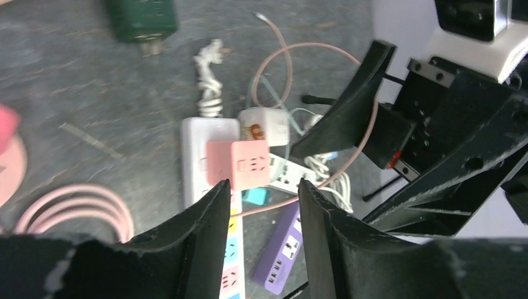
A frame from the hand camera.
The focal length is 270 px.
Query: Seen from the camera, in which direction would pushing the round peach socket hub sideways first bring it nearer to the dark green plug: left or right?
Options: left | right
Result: right
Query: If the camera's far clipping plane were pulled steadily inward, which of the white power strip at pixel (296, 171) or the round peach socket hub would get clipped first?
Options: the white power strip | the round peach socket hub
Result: the white power strip
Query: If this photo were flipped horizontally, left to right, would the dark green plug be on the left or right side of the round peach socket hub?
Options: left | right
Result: left
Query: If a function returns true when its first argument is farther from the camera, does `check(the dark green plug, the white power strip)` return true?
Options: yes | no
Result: no
